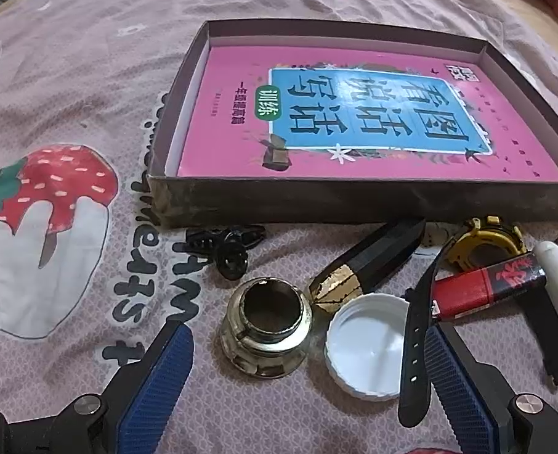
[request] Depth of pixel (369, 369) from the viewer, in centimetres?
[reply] That's 16.8 centimetres.
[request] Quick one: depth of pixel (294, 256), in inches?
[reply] Roughly 7.9 inches from the viewpoint.
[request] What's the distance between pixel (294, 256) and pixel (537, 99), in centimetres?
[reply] I get 27.1 centimetres.
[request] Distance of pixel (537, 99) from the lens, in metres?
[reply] Depth: 0.274 metres.
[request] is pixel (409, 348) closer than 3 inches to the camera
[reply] No.
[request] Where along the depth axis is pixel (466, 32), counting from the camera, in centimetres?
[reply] Depth: 40.8 centimetres.
